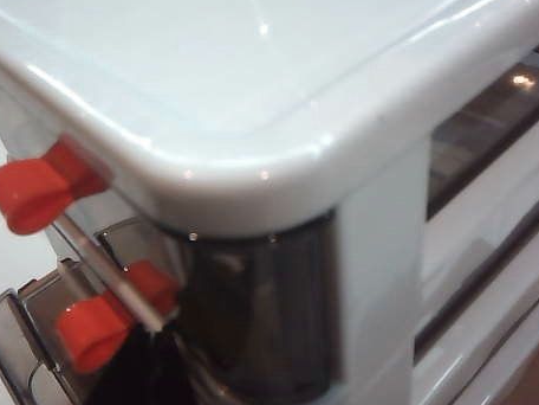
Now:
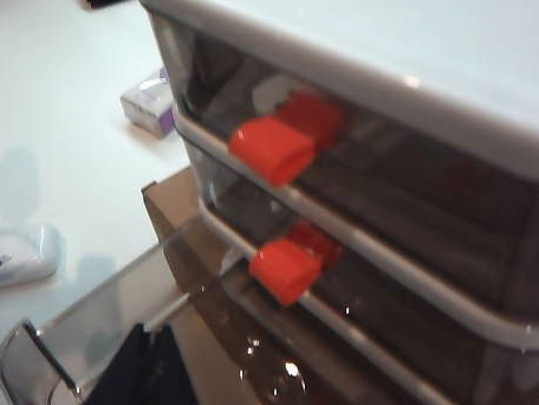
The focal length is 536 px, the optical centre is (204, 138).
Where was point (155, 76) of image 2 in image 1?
hidden
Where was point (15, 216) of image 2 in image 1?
out of view
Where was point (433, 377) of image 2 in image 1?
out of view
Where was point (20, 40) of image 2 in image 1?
out of view
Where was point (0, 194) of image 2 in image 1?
out of view
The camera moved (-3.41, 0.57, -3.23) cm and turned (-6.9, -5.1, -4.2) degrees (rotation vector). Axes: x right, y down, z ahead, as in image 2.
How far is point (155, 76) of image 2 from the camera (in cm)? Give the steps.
In image 1: hidden, so can't triangulate
Depth ≈ 50.7 cm
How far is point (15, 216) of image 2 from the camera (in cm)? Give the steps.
In image 1: out of view, so can't triangulate
Depth ≈ 44.3 cm
